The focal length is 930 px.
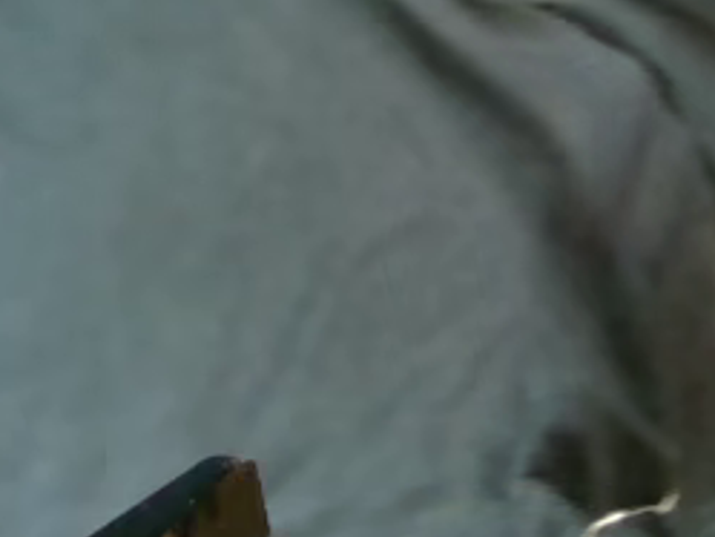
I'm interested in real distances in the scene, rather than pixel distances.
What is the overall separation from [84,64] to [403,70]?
73 millimetres

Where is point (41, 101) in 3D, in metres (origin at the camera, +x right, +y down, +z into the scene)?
(-0.065, -0.036, 0.211)

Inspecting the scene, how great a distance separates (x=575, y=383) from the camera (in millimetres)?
170

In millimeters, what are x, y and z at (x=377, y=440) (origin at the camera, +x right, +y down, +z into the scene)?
(5, 36, 202)

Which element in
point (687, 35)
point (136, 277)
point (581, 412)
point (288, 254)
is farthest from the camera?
point (136, 277)

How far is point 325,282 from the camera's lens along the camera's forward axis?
0.629ft

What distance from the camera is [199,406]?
0.225 meters

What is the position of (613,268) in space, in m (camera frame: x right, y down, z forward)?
(0.044, 0.000, 0.156)

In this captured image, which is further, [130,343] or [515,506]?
[130,343]

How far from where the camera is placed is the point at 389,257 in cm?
18.1

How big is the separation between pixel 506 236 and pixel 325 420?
0.212ft

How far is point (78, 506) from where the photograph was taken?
0.868 ft

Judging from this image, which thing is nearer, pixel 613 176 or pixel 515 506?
pixel 613 176

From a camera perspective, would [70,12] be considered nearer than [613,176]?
No

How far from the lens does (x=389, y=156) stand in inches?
6.75

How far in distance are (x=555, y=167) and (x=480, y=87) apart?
0.061ft

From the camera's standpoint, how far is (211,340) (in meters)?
0.215

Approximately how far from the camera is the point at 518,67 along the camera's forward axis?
5.93 inches

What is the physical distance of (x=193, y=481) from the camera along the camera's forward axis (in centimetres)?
9.2

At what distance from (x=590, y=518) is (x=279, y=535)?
0.265ft

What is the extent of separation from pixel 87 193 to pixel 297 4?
7.2cm

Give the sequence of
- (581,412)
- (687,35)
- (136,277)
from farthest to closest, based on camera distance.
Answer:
(136,277)
(581,412)
(687,35)

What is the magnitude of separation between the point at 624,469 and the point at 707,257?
1.78 inches
